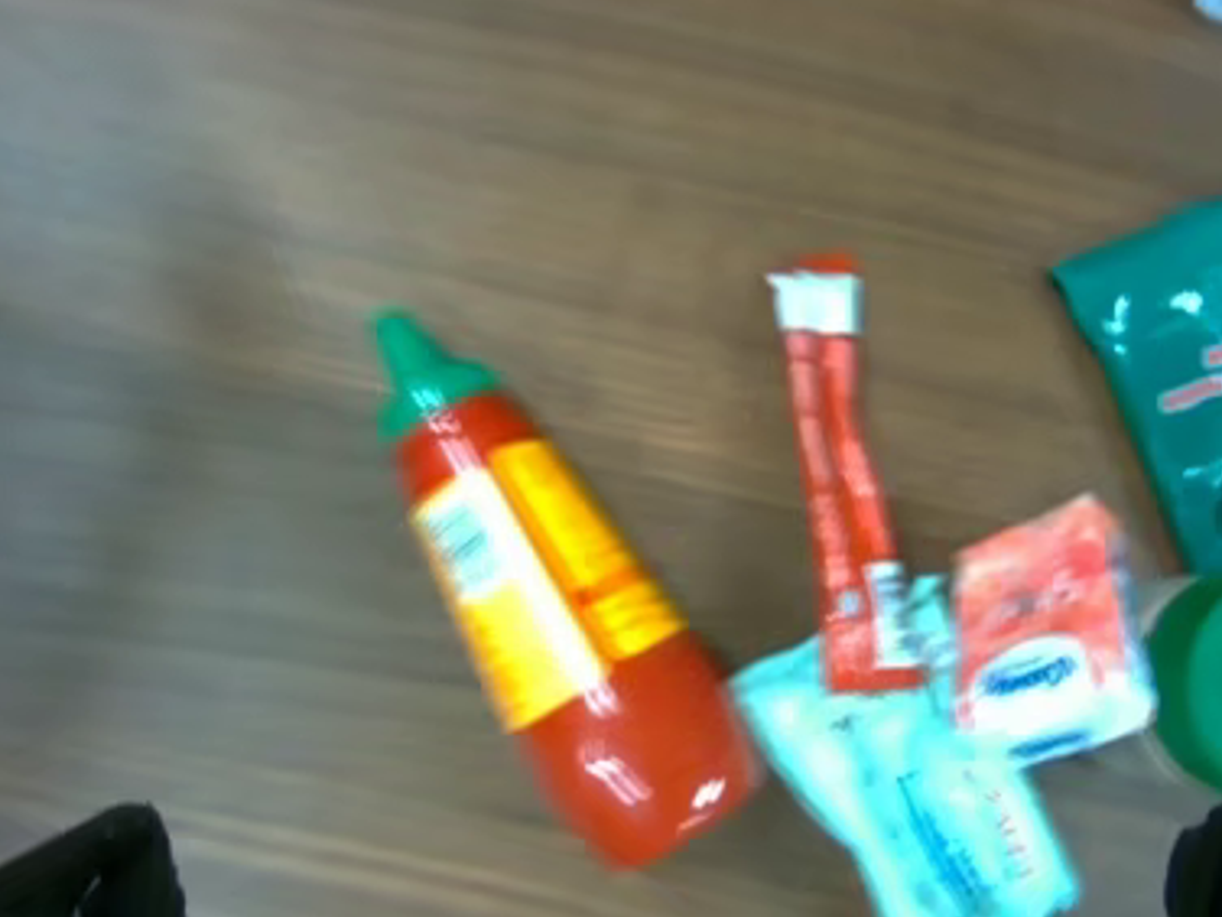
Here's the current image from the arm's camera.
To grasp the packet at pixel (1054, 697), the gripper must open about 5.3 centimeters.
The span of the red sauce bottle from edge to edge is 5.3 centimeters.
The red sauce bottle lies at roughly 29.3 centimeters from the camera.
The span of the red sauce bottle along its longest direction is 18.3 centimeters.
